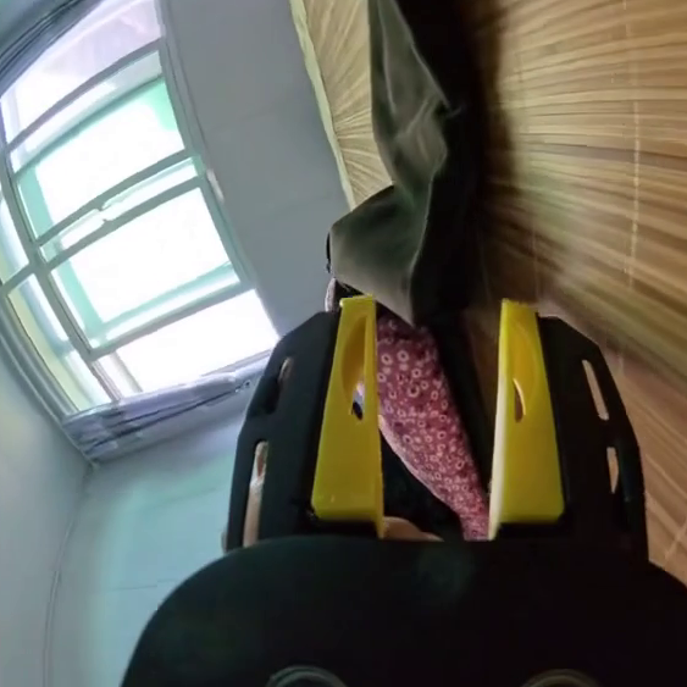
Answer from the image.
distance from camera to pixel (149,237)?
Roughly 186.3 centimeters.

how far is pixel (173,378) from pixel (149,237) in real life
It's about 96.8 centimeters.

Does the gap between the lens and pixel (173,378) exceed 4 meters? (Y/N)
N.

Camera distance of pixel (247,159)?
161.4 centimeters from the camera.

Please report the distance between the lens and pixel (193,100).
143.5 centimeters from the camera.

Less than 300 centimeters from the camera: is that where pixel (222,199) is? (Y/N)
Y.

